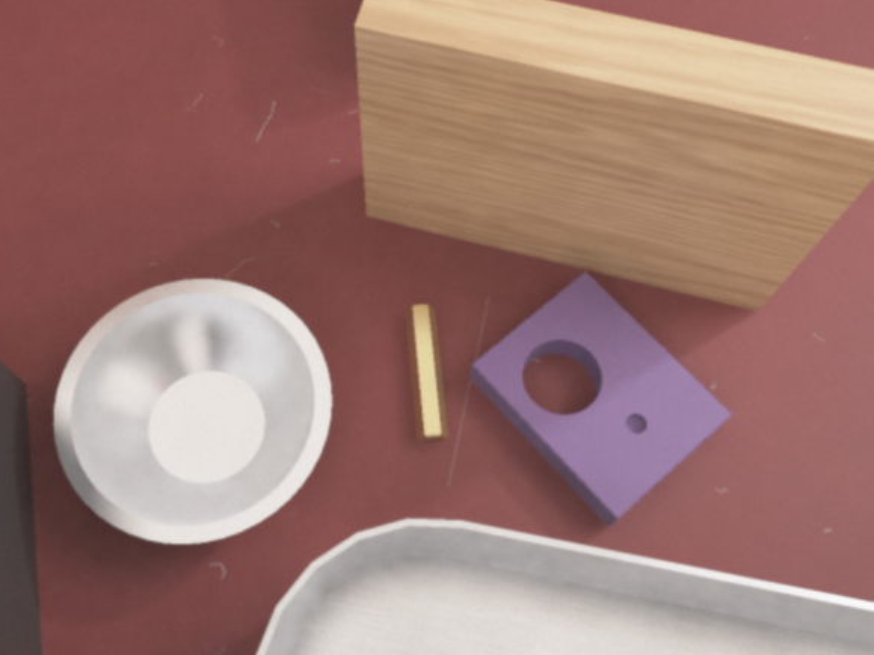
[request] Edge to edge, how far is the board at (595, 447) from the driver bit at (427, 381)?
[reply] 0.4 inches
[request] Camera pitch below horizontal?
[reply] 67 degrees
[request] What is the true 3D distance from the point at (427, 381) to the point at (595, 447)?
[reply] 2.2 inches
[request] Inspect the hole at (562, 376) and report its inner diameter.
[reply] 1.0 inches
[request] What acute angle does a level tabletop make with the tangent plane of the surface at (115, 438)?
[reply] 48 degrees
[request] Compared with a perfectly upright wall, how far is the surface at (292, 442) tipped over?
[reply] 38 degrees
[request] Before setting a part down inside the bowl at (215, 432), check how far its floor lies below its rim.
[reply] 0.9 inches
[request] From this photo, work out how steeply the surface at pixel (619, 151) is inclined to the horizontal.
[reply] 90 degrees
